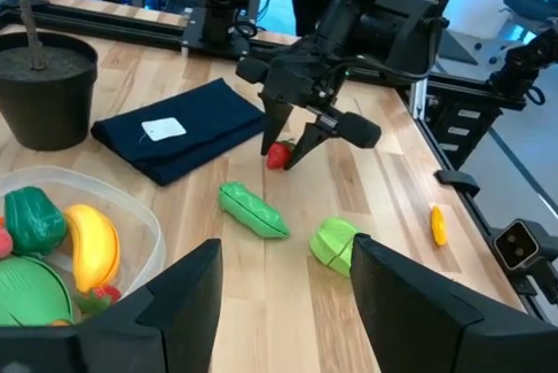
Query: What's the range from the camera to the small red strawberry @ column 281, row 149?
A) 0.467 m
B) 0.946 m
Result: A)
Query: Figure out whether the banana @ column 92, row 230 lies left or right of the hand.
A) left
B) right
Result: A)
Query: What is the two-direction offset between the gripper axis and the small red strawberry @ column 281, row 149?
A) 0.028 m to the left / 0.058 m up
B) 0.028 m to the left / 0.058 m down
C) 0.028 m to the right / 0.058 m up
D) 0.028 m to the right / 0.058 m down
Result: D)
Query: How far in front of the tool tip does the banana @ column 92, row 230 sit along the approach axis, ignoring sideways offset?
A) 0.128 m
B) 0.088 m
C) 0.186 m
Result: C)
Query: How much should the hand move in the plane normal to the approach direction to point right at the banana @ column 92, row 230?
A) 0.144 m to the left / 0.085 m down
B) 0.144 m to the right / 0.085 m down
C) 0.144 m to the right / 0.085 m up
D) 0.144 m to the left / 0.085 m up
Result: A)
